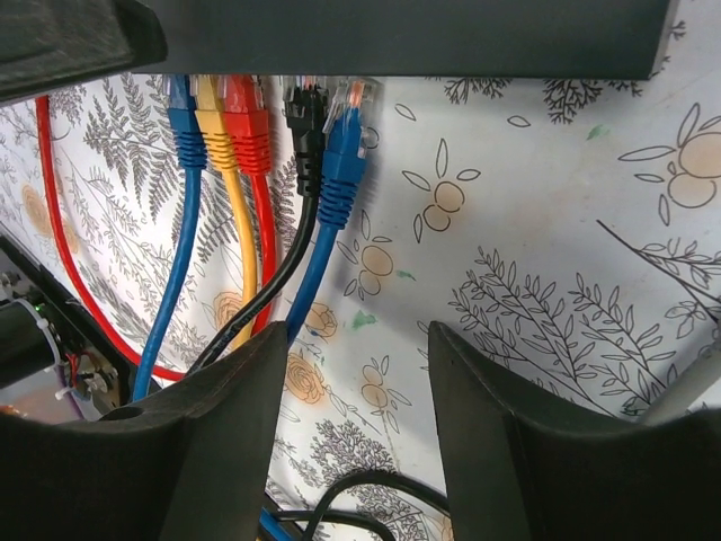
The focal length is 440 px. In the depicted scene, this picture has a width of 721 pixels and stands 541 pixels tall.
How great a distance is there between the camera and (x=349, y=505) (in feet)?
0.742

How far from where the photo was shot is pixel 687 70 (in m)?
0.090

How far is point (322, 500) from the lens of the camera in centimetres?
23.1

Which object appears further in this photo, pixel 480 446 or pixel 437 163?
pixel 437 163

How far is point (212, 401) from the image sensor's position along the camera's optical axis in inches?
3.17

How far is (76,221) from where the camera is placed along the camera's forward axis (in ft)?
0.941

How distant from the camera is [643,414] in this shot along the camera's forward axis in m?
0.122

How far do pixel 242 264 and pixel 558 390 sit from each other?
0.410 ft

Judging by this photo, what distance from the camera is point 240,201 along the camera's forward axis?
0.171 meters

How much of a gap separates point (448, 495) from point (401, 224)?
3.14 inches

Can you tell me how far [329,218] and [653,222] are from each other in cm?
8.8

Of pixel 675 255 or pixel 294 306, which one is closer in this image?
pixel 675 255

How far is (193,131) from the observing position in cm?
16.1

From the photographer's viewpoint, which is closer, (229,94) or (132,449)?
(132,449)

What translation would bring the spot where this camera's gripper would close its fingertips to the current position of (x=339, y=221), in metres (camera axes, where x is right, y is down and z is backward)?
(-0.005, -0.037, 0.006)

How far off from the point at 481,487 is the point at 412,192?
0.086 meters

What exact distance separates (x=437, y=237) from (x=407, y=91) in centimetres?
4.4

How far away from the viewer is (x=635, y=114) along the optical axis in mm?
98

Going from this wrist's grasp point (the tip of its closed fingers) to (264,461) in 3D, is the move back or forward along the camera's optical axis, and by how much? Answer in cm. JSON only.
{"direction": "back", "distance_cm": 3.5}

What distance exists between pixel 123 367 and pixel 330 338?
0.239 m

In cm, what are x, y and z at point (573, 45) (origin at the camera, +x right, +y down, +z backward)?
(3.9, -4.2, -8.0)

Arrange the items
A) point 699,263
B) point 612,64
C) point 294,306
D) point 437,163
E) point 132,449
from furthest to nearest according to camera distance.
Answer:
point 294,306 > point 437,163 > point 699,263 > point 612,64 > point 132,449

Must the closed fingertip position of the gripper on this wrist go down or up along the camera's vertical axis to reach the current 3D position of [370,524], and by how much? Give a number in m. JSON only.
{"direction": "down", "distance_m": 0.104}

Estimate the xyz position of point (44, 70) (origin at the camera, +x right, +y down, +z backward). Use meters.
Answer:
(-0.065, -0.042, -0.089)

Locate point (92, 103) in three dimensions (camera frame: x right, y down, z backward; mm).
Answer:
(-136, -87, -222)

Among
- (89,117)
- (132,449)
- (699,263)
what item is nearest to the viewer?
(132,449)

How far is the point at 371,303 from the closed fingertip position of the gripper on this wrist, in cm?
1.9
